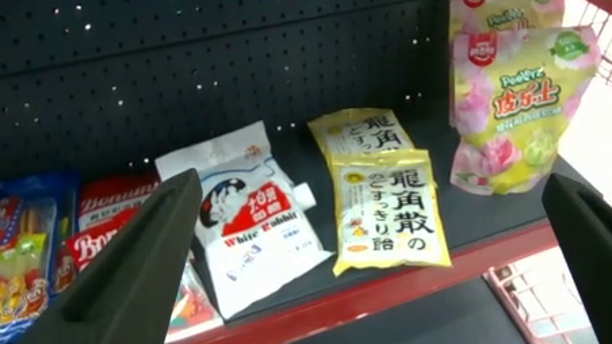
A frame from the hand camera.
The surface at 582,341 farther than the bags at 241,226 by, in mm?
399 millimetres.
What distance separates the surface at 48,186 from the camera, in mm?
589 millimetres.
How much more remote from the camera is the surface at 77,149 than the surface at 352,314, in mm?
115 millimetres.
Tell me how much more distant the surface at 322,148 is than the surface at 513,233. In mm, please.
112 millimetres.
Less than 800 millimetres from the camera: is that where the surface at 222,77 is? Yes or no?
Yes.
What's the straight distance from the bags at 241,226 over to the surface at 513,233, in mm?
331 millimetres.
